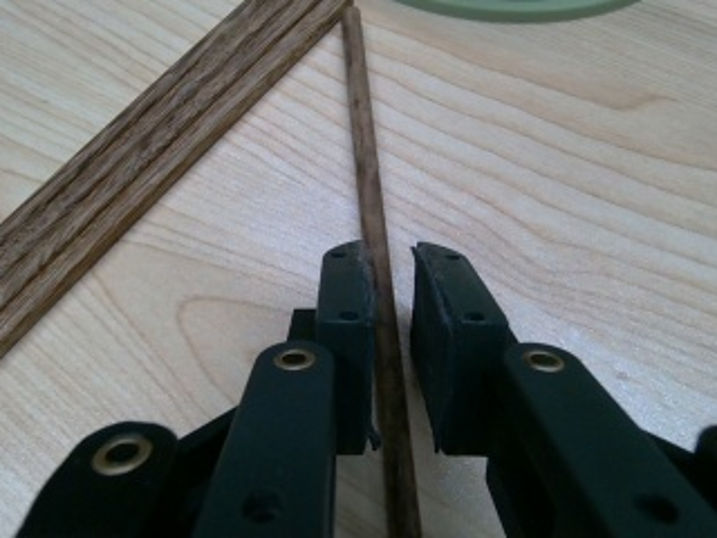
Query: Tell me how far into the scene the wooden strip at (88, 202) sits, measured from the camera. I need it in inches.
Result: It's roughly 4.8 inches from the lens.
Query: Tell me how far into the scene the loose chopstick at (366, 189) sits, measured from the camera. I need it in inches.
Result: It's roughly 5.1 inches from the lens.
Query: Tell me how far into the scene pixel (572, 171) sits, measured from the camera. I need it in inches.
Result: It's roughly 5.3 inches from the lens.
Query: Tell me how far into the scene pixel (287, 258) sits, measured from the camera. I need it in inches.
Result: It's roughly 4.7 inches from the lens.
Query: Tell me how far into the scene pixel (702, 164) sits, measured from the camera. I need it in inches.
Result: It's roughly 5.3 inches from the lens.
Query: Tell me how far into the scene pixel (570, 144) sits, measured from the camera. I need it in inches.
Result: It's roughly 5.4 inches from the lens.
